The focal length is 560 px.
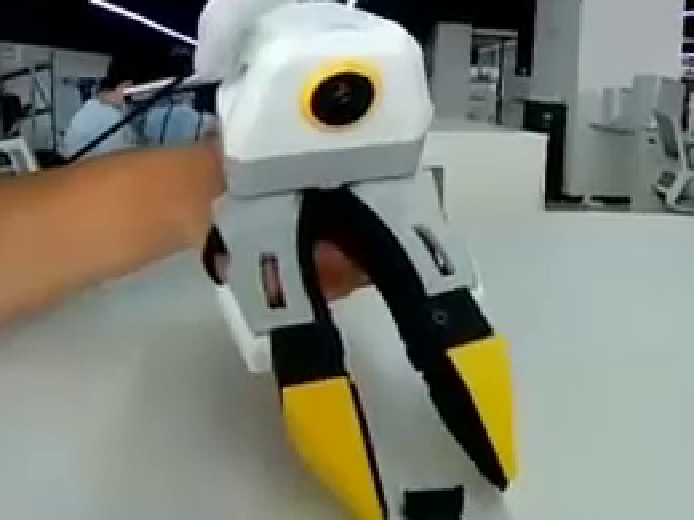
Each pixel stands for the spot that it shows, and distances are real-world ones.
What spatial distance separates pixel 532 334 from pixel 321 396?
16.4cm

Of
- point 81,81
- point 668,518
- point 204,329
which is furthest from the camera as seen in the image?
point 81,81

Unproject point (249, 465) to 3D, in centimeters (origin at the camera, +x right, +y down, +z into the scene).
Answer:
(-3.8, 7.2, 19.7)

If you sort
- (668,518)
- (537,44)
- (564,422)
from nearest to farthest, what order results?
1. (668,518)
2. (564,422)
3. (537,44)

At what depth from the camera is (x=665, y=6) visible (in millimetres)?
4026

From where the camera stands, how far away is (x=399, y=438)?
0.676 ft

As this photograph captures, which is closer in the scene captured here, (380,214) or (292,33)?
(292,33)

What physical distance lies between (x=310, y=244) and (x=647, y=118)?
3948 millimetres

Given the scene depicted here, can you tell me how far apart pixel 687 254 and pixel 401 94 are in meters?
0.397

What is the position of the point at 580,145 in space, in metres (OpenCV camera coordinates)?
(1.848, -1.004, 4.349)

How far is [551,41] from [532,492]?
207.51 inches

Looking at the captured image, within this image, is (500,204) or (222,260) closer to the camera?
(222,260)

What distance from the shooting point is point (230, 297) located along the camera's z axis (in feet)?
0.607

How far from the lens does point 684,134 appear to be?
290.1 centimetres

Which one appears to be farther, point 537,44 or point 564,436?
point 537,44

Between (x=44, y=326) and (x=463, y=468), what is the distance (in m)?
0.319

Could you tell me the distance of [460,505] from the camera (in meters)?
0.159

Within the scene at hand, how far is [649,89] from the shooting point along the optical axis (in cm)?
341.8

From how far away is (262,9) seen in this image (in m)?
0.190

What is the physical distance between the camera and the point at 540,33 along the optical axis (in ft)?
16.114

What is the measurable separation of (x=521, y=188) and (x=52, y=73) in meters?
5.544

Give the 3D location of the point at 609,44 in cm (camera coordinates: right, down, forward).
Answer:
(202.4, -190.4, 415.1)

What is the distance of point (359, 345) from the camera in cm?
29.0
